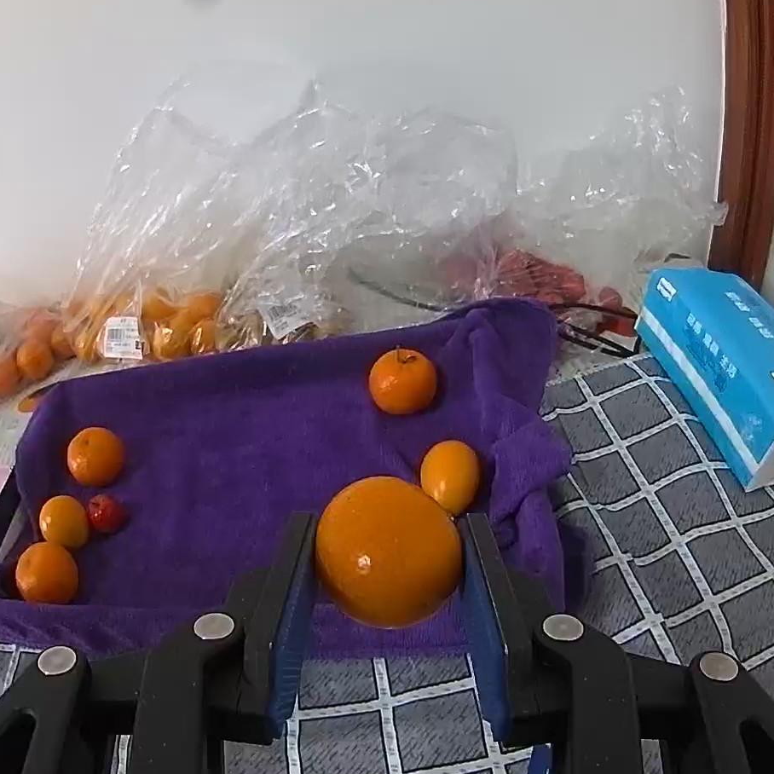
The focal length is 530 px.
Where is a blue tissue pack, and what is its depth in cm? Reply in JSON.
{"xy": [773, 408], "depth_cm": 22.3}
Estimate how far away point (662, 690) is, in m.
0.06
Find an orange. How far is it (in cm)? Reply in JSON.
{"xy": [389, 558], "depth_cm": 10.0}
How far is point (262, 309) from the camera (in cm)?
39.8
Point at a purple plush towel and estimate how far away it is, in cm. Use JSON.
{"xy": [233, 443], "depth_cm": 33.7}
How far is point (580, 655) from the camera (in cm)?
6.9
